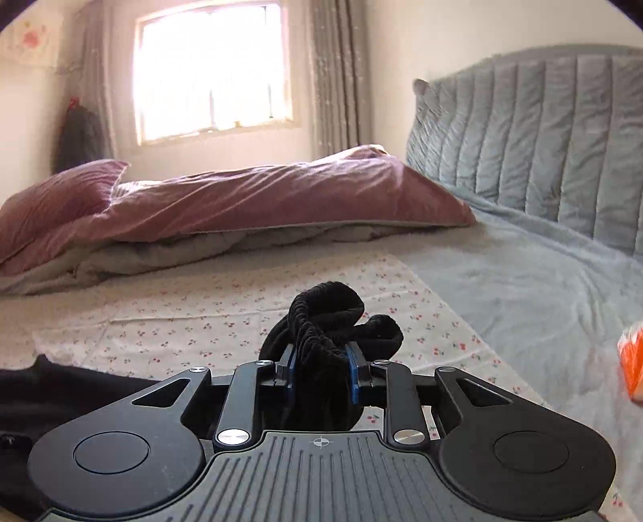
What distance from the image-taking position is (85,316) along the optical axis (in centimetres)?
46.6

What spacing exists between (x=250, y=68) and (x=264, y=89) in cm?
24.1

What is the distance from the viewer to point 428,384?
0.083m

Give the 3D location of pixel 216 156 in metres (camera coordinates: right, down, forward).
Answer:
(-0.880, -1.002, 2.236)

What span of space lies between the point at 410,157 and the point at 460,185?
1.564ft

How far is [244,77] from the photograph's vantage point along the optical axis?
6.733 ft

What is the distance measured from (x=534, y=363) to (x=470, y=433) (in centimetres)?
35.4

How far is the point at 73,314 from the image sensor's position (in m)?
0.470

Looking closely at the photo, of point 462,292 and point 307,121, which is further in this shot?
point 307,121

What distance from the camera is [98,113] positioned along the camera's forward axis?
165.5 cm

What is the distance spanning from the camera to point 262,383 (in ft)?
0.283

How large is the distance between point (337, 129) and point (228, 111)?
93.0cm

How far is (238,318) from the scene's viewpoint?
18.00 inches

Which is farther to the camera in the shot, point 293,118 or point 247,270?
point 293,118

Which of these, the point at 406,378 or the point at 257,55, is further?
the point at 257,55

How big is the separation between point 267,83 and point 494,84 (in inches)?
75.93

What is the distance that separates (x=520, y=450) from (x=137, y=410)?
0.089 m

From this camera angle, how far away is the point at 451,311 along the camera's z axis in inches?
17.21

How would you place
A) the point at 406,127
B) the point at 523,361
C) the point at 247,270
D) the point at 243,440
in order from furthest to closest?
the point at 406,127
the point at 247,270
the point at 523,361
the point at 243,440

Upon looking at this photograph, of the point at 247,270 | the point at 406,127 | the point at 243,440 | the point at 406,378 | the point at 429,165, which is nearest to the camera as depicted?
the point at 243,440

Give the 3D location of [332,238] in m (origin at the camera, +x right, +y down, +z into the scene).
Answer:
(0.025, -0.099, 0.760)

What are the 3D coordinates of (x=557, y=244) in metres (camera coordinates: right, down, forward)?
(0.629, -0.088, 0.620)

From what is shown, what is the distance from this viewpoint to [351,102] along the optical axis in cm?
210.6
